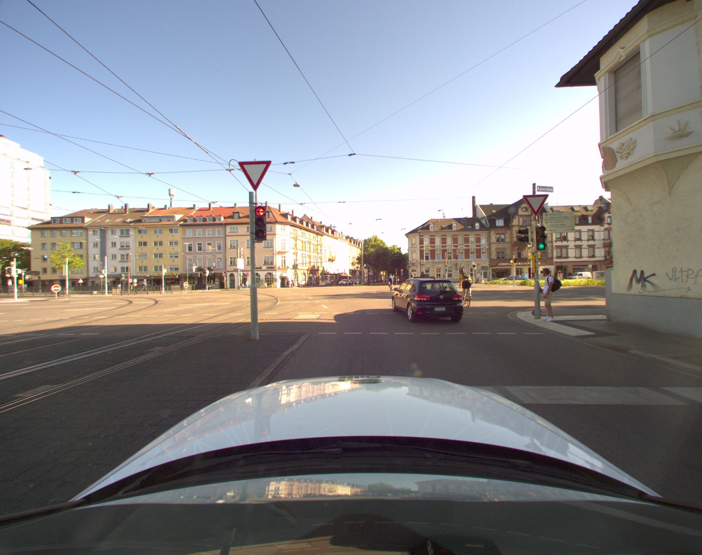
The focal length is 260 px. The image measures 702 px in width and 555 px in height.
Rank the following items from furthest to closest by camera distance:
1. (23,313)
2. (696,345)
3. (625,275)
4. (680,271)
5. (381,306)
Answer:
(23,313) → (381,306) → (625,275) → (680,271) → (696,345)

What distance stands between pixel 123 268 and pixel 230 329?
70031mm

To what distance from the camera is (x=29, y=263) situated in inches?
2406

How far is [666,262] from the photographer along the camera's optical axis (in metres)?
6.23

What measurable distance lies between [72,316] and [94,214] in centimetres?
7390

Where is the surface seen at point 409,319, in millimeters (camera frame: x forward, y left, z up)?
(9073, -1839, -1479)

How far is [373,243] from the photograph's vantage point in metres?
69.0

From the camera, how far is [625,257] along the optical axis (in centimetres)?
720

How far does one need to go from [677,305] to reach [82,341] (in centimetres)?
1393

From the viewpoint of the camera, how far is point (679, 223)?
5938mm

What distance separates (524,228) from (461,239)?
2035 inches

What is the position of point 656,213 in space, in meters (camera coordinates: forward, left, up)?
(6.40, -7.33, 1.49)

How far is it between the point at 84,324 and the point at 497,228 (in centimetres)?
6374

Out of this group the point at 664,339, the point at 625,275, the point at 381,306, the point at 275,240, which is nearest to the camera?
the point at 664,339

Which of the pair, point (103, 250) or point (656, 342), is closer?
point (656, 342)

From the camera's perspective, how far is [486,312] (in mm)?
10684

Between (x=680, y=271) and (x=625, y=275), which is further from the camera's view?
(x=625, y=275)

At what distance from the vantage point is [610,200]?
7451mm

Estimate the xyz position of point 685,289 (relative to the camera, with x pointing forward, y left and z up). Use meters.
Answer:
(5.89, -7.39, -0.31)

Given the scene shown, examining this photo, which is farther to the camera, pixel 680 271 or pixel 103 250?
pixel 103 250

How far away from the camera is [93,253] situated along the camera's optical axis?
58633mm

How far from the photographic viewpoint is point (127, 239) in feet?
192

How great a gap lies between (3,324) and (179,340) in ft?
32.8
